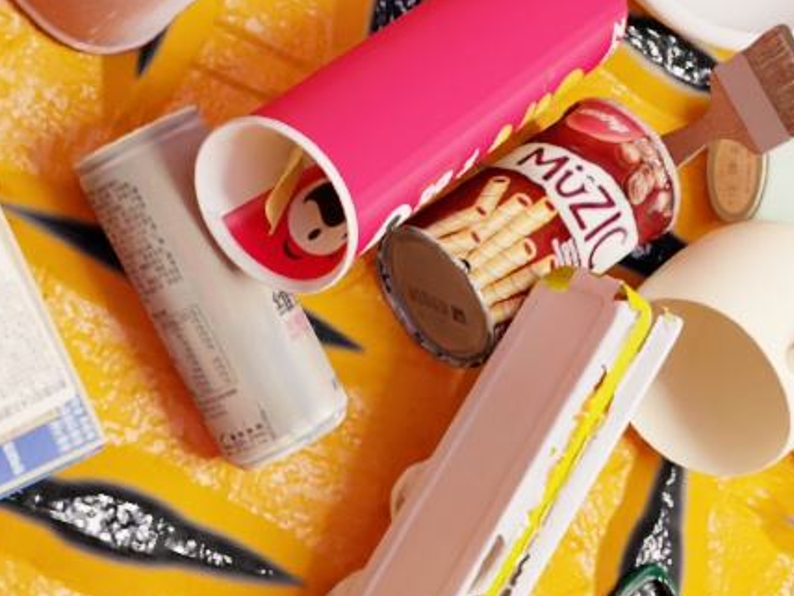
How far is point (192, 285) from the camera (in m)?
0.633
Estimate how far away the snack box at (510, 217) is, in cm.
73.7
